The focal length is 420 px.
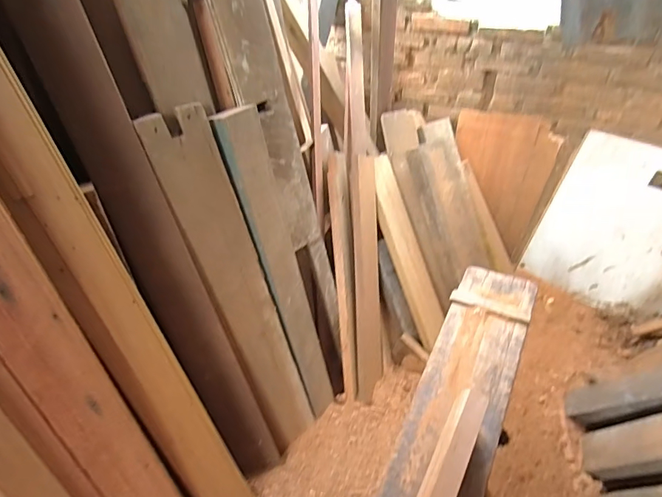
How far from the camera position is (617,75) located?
1.360 metres

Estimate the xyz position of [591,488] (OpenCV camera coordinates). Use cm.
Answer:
(76.2, 70.2, 123.2)

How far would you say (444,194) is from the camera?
57.01 inches

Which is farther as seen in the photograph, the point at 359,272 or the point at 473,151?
the point at 473,151

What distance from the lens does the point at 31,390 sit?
2.137ft

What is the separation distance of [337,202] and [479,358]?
2.057 feet

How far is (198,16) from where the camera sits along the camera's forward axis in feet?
2.882

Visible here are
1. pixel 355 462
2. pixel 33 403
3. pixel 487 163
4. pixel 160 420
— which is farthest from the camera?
pixel 487 163

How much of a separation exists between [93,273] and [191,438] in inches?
16.37

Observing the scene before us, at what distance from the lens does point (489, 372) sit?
3.100 ft

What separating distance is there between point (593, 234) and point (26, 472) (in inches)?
72.06

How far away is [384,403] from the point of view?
1.372 m

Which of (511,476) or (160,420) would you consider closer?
(160,420)

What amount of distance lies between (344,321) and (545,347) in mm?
785

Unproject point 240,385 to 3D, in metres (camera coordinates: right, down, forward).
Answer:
(-0.222, 0.334, 1.027)

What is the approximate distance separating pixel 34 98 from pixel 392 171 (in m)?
1.066

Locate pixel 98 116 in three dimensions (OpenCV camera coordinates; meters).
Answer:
(-0.419, -0.237, 0.759)

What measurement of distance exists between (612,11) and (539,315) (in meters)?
1.062

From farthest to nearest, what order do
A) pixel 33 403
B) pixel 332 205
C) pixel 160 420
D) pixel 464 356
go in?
1. pixel 332 205
2. pixel 464 356
3. pixel 160 420
4. pixel 33 403

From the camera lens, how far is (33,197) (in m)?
0.648

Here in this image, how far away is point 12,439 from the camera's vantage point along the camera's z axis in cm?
63.9

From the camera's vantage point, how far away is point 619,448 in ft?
3.920

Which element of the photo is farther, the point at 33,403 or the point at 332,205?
the point at 332,205
